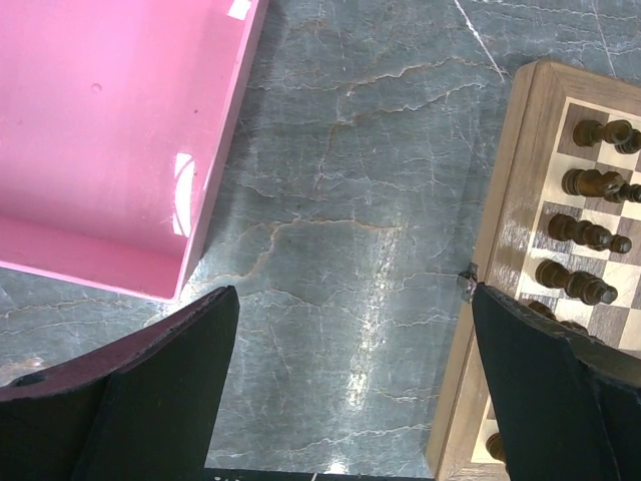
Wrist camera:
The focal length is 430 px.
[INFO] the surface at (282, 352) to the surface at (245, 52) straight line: 18.2 cm.
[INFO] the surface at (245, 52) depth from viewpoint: 18.8 cm.
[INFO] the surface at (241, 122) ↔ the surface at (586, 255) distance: 23.5 cm.
